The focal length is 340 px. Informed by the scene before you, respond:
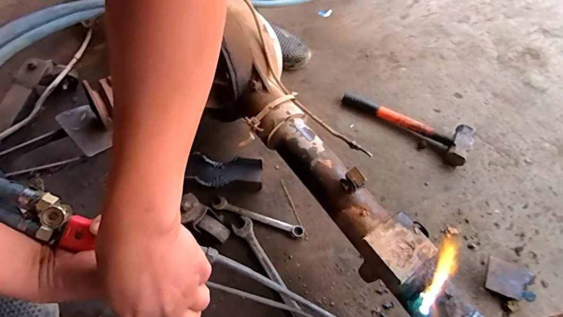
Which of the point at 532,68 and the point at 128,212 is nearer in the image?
the point at 128,212

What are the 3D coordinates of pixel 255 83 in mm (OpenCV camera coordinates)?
(-49, -139, 624)

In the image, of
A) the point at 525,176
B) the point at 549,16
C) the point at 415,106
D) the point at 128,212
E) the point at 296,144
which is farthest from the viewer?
the point at 549,16

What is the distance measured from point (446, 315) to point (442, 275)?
53 millimetres

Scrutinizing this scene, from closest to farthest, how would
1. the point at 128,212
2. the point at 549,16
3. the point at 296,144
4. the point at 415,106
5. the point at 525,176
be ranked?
the point at 128,212 → the point at 296,144 → the point at 525,176 → the point at 415,106 → the point at 549,16

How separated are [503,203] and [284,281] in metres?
0.500

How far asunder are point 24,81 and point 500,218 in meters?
1.090

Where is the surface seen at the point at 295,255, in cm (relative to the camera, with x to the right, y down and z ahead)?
(2.8, 19.6, 68.7)

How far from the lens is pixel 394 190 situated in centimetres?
75.2

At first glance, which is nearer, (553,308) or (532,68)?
(553,308)

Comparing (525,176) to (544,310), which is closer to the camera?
(544,310)

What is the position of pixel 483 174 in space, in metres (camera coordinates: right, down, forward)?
(0.460, 0.036, 0.769)

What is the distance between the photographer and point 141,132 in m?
0.254

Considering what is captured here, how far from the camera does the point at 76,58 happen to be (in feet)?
2.815

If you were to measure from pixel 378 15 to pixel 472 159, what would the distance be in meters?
0.521

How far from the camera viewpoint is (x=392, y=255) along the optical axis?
1.587 feet

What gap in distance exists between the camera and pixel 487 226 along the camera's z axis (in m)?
0.702

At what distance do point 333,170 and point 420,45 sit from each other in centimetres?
61.3

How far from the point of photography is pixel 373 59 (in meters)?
0.943

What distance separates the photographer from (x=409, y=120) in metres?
0.810

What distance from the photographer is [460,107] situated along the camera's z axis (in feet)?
2.824

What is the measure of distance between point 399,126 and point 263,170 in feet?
1.151

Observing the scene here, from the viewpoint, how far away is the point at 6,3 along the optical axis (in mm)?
1024
